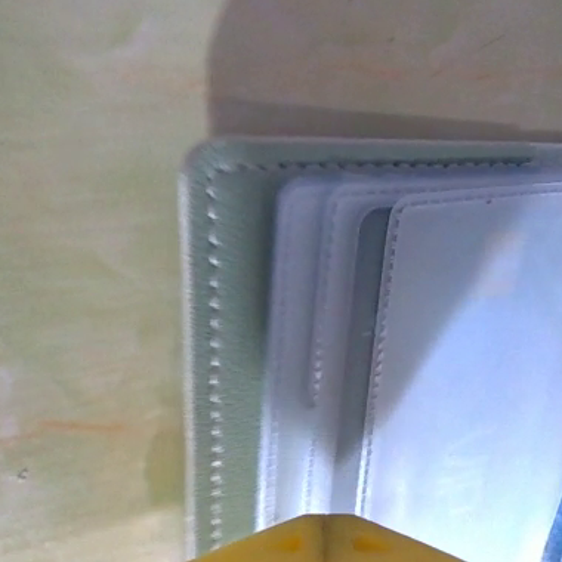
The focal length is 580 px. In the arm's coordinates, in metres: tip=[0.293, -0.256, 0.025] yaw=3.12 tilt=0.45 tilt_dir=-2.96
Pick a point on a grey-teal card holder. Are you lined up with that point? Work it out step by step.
Grey-teal card holder: at (224, 343)
Going straight down, the gripper lands at: (306, 481)
Gap right in the picture ≈ -0.013 m
Gap up in the picture ≈ 0.027 m
Picture right, in the arm's axes = (cos(yaw), sin(yaw)) = (cos(3.12), sin(3.12)) = (-1.000, 0.022)
Picture up, in the arm's axes = (-sin(yaw), cos(yaw)) = (-0.022, -1.000)
Move = gap right × picture right + gap up × picture up = -0.013 × (-1.000, 0.022) + 0.027 × (-0.022, -1.000) = (0.012, -0.027) m
New position = tip + move = (0.293, -0.256) + (0.012, -0.027) = (0.305, -0.283) m
Length of the move = √(0.012² + (-0.027)²) = 0.030 m
Lined up (within 0.02 m)? 0.030 ≥ 0.02, so no
